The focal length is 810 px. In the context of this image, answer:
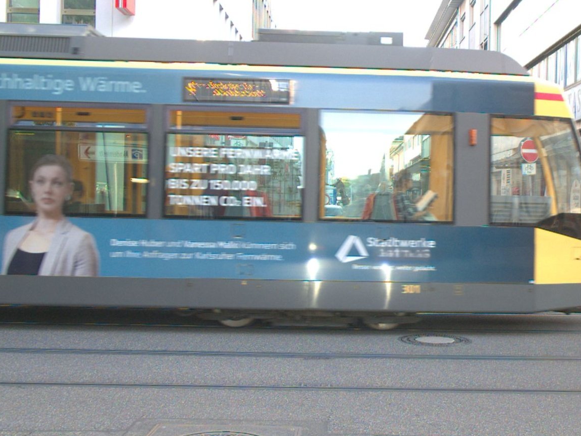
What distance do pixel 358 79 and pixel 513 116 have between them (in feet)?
6.24

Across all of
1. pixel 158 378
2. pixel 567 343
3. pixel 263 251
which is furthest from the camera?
pixel 263 251

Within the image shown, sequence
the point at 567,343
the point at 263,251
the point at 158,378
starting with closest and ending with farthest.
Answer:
the point at 158,378, the point at 567,343, the point at 263,251

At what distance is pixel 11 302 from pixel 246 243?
2.74 meters

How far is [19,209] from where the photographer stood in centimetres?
959

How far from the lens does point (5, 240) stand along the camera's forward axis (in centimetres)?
966

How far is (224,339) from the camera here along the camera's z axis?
358 inches

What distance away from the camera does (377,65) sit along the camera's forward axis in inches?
377

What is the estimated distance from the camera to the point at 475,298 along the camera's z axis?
9.37 m

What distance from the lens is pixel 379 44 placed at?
984 cm

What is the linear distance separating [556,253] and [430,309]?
1.64 metres

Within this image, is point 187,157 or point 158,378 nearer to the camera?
point 158,378

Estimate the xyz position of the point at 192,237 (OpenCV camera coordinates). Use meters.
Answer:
(-1.12, 0.22, 9.55)

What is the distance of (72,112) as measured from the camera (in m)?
9.76

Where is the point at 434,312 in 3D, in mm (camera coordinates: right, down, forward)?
(1771, 1114, 9914)

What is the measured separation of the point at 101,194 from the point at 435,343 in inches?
167

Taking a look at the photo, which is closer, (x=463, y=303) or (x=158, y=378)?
(x=158, y=378)

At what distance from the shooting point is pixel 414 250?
9398 millimetres

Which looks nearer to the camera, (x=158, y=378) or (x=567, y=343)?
(x=158, y=378)

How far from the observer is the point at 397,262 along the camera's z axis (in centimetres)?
937

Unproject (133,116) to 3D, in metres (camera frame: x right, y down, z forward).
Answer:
(-2.23, -1.38, 11.87)

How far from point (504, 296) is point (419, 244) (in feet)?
3.85

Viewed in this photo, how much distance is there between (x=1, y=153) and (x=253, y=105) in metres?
2.95
